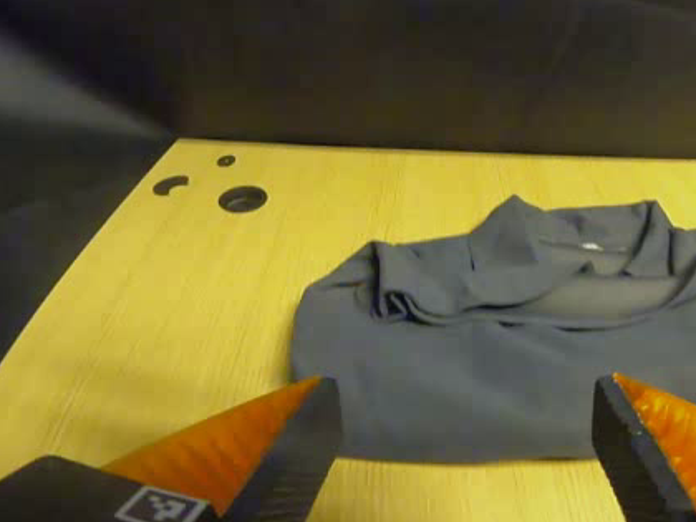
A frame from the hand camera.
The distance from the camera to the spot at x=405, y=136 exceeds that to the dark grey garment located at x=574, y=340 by 237 mm.
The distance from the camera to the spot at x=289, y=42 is 504 mm.
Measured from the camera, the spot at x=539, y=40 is 463 mm away.
